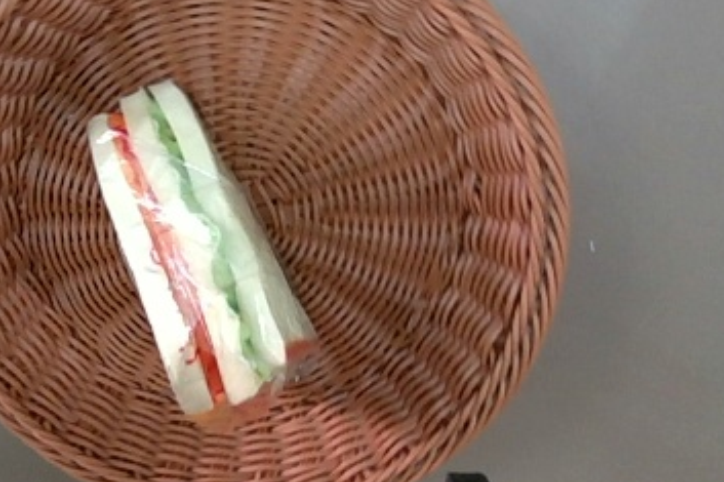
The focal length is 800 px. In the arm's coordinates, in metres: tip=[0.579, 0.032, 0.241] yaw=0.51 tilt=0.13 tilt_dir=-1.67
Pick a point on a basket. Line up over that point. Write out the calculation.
Basket: pixel (366, 93)
Spot straight below the gripper: (272, 175)
Offset right in the picture ≈ 0.044 m
Offset up in the picture ≈ 0.040 m
Picture right, in the arm's axes = (cos(yaw), sin(yaw)) = (cos(0.51), sin(0.51)) = (0.873, 0.488)
Picture up, in the arm's axes = (-sin(yaw), cos(yaw)) = (-0.488, 0.873)
Move = offset right × picture right + offset up × picture up = 0.044 × (0.873, 0.488) + 0.040 × (-0.488, 0.873) = (0.019, 0.056) m
Goal = tip + move = (0.579, 0.032) + (0.019, 0.056) = (0.598, 0.088) m
Distance to move = √(0.019² + 0.056²) = 0.059 m
Lined up to begin with (within 0.02 m)? 0.059 ≥ 0.02, so no
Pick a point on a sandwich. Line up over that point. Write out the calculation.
Sandwich: pixel (228, 323)
Spot straight below the gripper: (272, 175)
Offset right in the picture ≈ -0.011 m
Offset up in the picture ≈ -0.032 m
Picture right, in the arm's axes = (cos(yaw), sin(yaw)) = (cos(0.51), sin(0.51)) = (0.873, 0.488)
Picture up, in the arm's axes = (-sin(yaw), cos(yaw)) = (-0.488, 0.873)
Move = offset right × picture right + offset up × picture up = -0.011 × (0.873, 0.488) + (-0.032) × (-0.488, 0.873) = (0.006, -0.033) m
Goal = tip + move = (0.579, 0.032) + (0.006, -0.033) = (0.585, -0.001) m
Distance to move = √(0.006² + (-0.033)²) = 0.034 m
Lined up to begin with (within 0.02 m)? 0.034 ≥ 0.02, so no
